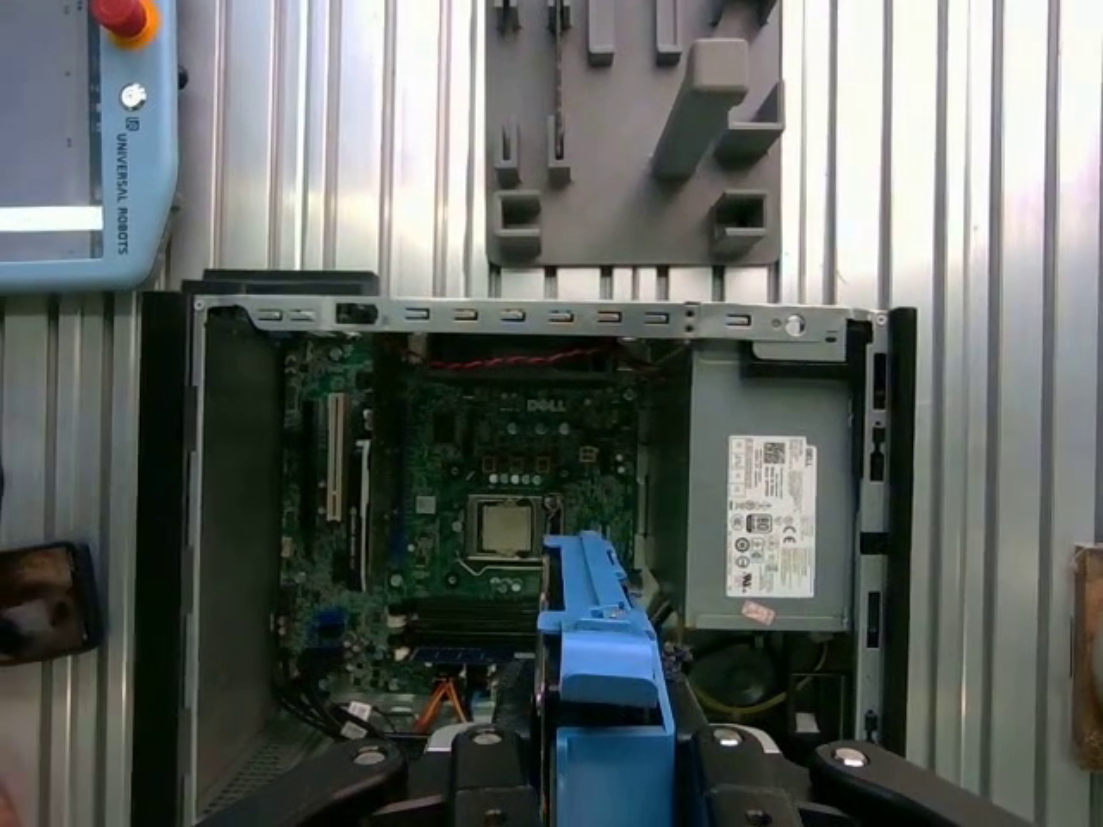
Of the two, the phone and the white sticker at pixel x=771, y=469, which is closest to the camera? the white sticker
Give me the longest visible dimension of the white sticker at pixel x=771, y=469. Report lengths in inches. approximately 3.0 inches
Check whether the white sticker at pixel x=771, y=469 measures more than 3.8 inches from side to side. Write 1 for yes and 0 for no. 0
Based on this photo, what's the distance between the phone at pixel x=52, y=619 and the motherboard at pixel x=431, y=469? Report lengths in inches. approximately 11.3 inches
